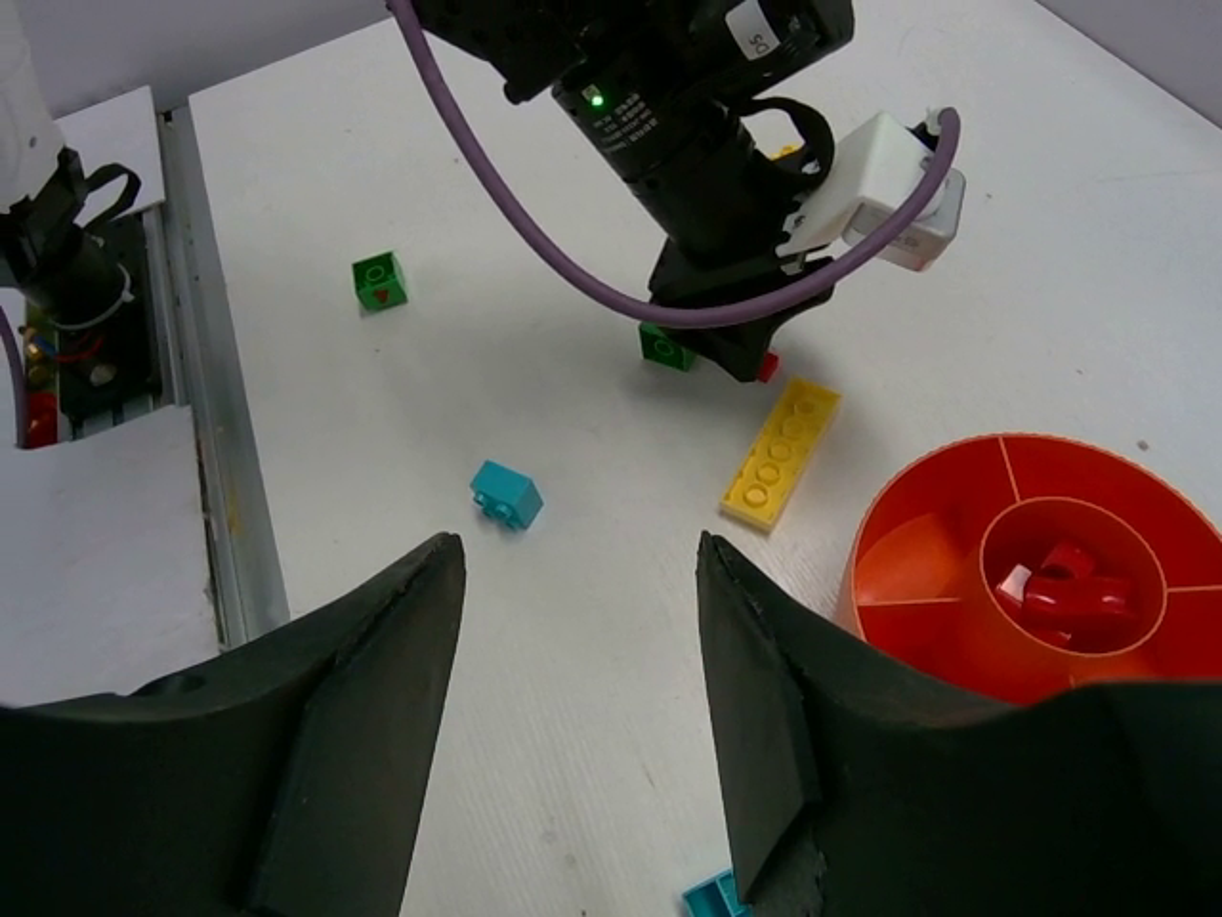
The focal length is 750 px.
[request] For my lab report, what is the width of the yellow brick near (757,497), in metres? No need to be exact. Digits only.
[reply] 0.03
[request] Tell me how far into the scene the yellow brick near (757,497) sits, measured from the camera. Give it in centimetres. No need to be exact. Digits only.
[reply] 42
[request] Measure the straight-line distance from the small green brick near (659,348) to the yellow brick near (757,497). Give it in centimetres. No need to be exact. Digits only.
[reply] 12
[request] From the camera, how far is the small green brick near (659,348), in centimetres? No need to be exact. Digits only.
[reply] 47
